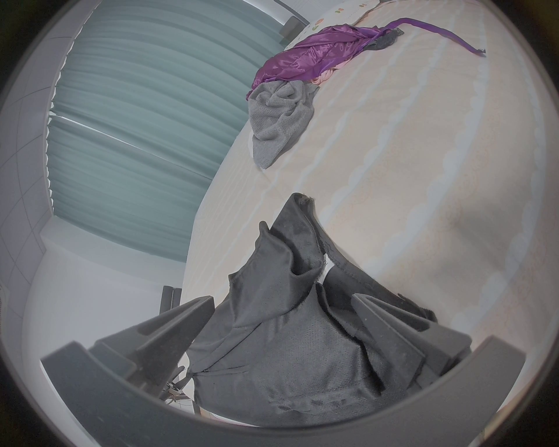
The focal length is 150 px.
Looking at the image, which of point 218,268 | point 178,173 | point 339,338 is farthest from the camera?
point 178,173

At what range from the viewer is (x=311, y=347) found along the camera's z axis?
10.2cm

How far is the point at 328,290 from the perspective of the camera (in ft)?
0.390

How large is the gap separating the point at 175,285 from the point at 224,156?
202.4cm

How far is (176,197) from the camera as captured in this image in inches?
61.62

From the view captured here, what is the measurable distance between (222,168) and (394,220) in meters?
1.127

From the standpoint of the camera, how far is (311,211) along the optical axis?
0.181 metres

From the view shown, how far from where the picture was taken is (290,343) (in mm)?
118

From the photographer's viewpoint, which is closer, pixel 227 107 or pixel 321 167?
pixel 321 167

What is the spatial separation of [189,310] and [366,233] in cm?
14.0

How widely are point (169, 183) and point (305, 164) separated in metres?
1.788

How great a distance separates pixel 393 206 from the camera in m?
0.108

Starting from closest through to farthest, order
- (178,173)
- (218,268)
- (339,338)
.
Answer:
(339,338) → (218,268) → (178,173)

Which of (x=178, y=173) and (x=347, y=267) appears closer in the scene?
(x=347, y=267)

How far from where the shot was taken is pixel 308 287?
13.1 cm

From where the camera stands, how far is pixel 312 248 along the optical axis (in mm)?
151

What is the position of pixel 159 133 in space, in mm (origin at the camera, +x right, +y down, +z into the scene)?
(-1148, -867, 1064)

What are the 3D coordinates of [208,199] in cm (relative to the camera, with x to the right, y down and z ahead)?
(-49.9, -17.1, 99.7)

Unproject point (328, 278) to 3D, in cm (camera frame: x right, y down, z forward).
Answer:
(4.3, 4.8, 12.5)

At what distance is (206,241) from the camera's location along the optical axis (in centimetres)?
60.5

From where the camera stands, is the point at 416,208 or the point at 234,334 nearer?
the point at 416,208

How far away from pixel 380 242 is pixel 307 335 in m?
0.099

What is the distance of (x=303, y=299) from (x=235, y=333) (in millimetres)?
146
